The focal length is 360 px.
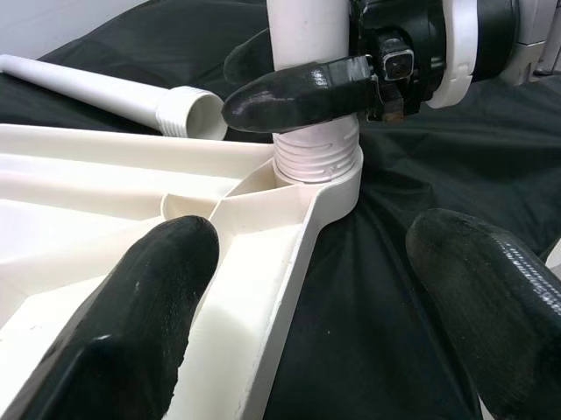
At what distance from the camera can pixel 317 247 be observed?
0.754 feet

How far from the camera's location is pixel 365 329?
0.191m

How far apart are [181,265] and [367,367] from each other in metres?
0.137

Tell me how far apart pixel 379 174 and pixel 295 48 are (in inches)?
5.57

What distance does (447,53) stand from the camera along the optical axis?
147 mm

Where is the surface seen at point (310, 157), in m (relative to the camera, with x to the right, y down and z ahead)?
(0.013, -0.028, 0.191)

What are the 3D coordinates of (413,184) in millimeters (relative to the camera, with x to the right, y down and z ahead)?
(92, -19, 258)

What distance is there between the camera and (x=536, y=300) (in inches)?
2.35

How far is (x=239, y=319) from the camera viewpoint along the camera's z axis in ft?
0.572

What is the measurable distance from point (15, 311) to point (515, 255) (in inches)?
9.52

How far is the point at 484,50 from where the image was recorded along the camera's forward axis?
0.481 ft

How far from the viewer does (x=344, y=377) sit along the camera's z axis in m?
0.175

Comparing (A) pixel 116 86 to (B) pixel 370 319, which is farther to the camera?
(A) pixel 116 86

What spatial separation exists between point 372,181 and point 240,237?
11.0cm

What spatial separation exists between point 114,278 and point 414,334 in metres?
0.165

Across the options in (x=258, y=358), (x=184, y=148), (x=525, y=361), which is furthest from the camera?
(x=184, y=148)

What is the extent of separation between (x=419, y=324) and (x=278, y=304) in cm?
8.1

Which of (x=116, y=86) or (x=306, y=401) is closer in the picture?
(x=306, y=401)

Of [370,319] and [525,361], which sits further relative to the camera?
[370,319]

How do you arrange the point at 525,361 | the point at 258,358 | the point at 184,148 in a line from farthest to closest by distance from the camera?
the point at 184,148 → the point at 258,358 → the point at 525,361

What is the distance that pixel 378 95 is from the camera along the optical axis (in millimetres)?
153

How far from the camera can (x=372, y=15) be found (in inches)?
5.57

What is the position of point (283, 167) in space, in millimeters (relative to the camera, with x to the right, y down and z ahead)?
(-1, -24, 205)
